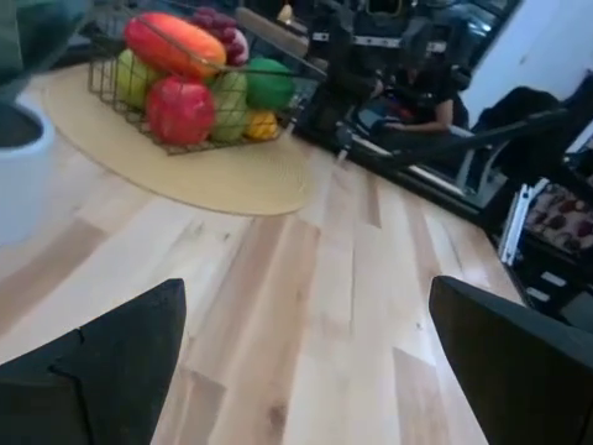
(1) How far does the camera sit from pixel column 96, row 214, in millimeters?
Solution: 329 millimeters.
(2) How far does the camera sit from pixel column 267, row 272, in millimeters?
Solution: 374 millimeters.
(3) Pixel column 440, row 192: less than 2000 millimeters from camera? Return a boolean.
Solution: True
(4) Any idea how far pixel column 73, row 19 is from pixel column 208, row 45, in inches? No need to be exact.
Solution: 11 inches.
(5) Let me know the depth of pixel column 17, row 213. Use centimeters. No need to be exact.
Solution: 26 centimeters.
